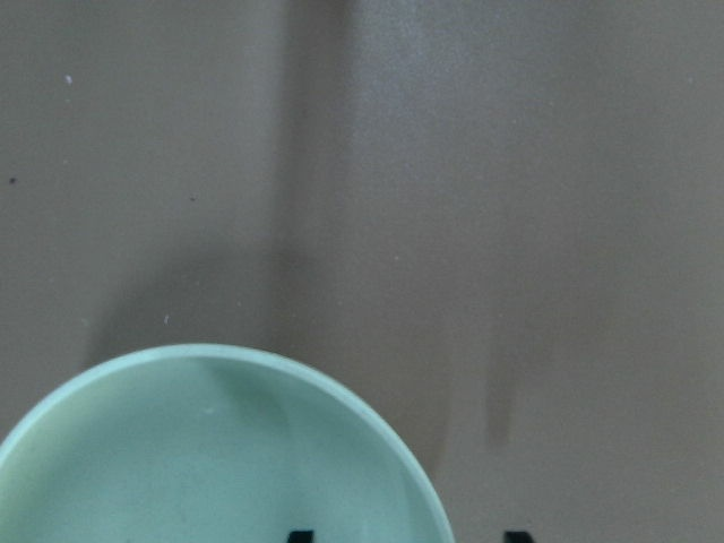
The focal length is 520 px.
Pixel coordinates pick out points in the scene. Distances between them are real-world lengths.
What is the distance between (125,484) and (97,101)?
0.466 feet

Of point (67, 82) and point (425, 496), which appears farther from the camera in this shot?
point (67, 82)

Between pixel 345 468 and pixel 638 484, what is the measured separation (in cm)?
10.5

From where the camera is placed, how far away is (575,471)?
0.187 meters

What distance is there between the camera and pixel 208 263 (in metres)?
0.194

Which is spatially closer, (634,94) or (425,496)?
(425,496)

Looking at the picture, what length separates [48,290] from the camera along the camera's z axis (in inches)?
7.74

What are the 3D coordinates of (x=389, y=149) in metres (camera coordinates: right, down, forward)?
(0.010, -0.044, 0.190)

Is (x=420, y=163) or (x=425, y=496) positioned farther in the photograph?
(x=420, y=163)

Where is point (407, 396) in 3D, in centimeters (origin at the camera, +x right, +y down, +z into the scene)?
(1.6, 4.6, 19.0)

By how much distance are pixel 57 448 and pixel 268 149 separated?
4.67 inches

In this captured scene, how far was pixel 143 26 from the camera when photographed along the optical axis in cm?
19.4

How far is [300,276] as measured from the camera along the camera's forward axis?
19.2 cm

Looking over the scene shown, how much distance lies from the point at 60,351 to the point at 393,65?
163mm

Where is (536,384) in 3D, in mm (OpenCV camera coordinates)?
(62, 41, 188)

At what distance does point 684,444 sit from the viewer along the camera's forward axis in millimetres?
185

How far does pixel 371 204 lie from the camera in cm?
19.0

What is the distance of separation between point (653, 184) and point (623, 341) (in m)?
0.056

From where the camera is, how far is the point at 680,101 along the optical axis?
18.5 centimetres

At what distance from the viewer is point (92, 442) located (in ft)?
0.561

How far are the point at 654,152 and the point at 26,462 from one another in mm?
224
